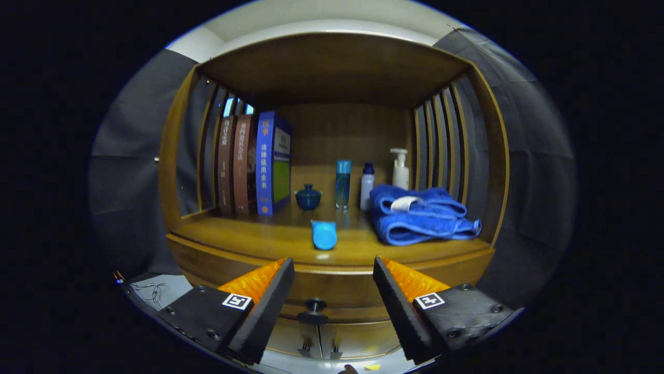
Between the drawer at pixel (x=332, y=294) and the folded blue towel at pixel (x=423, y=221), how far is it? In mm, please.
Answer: 162
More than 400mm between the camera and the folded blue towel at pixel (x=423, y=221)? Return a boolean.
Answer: False
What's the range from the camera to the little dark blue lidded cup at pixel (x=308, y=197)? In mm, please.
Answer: 401
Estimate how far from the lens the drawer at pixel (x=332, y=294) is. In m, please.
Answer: 0.156
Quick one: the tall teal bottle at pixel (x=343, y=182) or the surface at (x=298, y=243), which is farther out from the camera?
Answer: tall teal bottle at pixel (x=343, y=182)
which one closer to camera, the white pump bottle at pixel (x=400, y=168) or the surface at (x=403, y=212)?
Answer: surface at (x=403, y=212)
